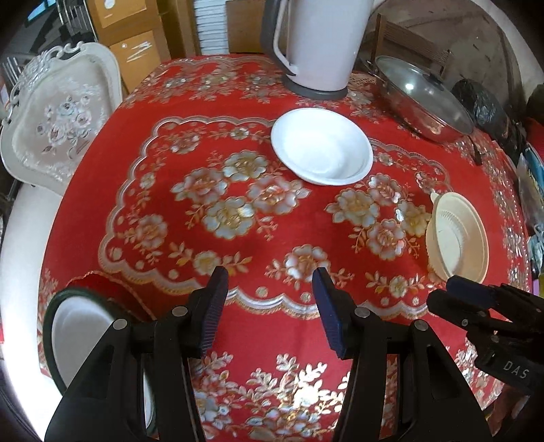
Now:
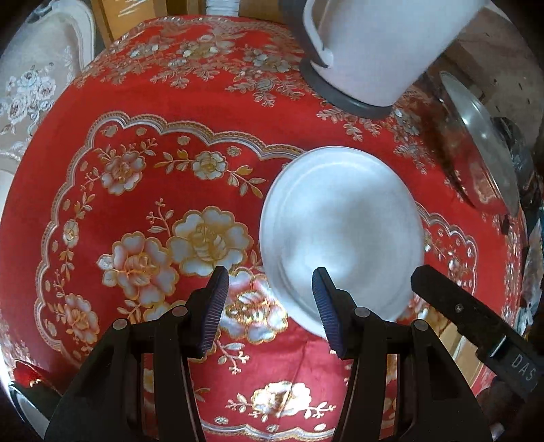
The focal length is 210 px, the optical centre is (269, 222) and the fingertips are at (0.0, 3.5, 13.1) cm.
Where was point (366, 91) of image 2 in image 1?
[323, 83]
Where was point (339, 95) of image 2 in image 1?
[308, 90]
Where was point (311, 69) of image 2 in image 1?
[288, 80]
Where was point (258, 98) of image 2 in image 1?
[260, 100]
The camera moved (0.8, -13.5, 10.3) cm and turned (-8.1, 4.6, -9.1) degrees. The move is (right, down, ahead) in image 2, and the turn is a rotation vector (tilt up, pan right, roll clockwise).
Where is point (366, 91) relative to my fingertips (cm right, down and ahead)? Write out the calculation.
In image 1: (323, 83)
Lens distortion: too large to triangulate
Depth ~ 18.0 cm
Right of the camera ~ 10.6 cm
Down from the camera ~ -14.4 cm
Offset = (right, down, depth) - fingertips = (10.6, -14.4, 18.0) - (0.0, 3.5, 13.1) = (10.6, -17.9, 4.9) cm
If I closed now, would that point be between the fingertips? no
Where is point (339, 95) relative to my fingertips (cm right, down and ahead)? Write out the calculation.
In image 1: (308, 90)
Lens distortion: too large to triangulate
Depth ~ 19.8 cm
Right of the camera ~ 7.9 cm
Down from the camera ~ -14.5 cm
Offset = (right, down, depth) - fingertips = (7.9, -14.5, 19.8) - (0.0, 3.5, 13.1) = (7.9, -18.0, 6.7) cm
If I closed now, would that point be between the fingertips? no
